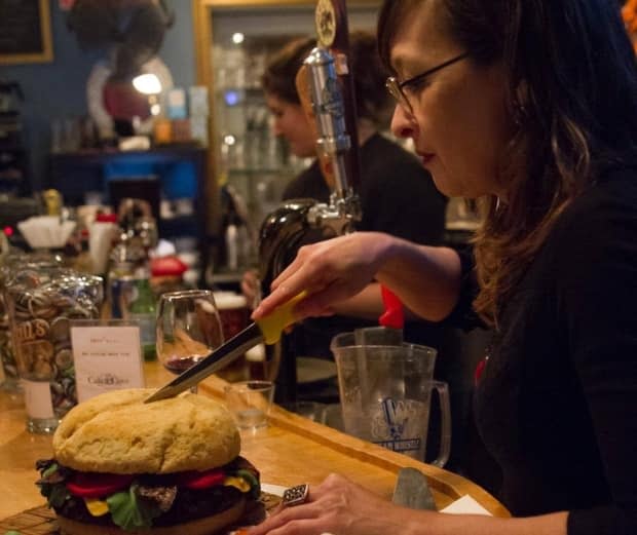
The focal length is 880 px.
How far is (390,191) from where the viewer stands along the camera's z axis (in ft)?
7.23

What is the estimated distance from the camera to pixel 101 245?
3033 millimetres

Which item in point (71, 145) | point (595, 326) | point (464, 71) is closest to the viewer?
point (595, 326)

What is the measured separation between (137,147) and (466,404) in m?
3.21

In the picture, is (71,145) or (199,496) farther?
(71,145)

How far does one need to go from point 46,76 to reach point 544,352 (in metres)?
4.88

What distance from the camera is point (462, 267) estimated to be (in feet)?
5.13

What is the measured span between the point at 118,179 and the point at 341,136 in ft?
11.2

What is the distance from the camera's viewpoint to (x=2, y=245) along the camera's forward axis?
8.83 ft

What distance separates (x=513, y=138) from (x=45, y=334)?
945 millimetres

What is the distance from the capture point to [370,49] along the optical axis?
2361mm

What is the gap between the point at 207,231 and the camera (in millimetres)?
5309

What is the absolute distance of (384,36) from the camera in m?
1.19

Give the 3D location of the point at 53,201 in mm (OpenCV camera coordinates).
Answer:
(-1046, -260, 3477)

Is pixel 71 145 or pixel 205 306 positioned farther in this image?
pixel 71 145

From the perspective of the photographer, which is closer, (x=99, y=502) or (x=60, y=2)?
(x=99, y=502)

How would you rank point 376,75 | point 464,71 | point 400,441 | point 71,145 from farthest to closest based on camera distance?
1. point 71,145
2. point 376,75
3. point 400,441
4. point 464,71

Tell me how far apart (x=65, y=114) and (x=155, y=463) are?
4.57 metres

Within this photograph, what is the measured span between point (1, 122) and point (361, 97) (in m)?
3.02

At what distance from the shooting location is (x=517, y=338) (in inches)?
38.7

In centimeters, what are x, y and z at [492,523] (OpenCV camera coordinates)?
(18, 27, 93)

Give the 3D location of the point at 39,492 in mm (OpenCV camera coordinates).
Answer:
(-407, 328, 1282)

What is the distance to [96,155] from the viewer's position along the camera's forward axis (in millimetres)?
5012
